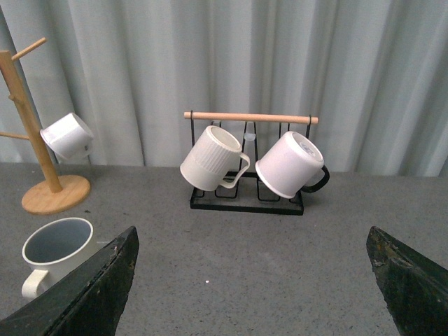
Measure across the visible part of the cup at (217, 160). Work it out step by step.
Real span ≈ 11.8 cm
Edge pixels: (199, 188), (234, 136)
Span in pixels = √((234 - 199)² + (188 - 136)²) = 63 px
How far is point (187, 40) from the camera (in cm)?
55.2
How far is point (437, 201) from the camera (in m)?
0.59
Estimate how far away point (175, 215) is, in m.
0.54
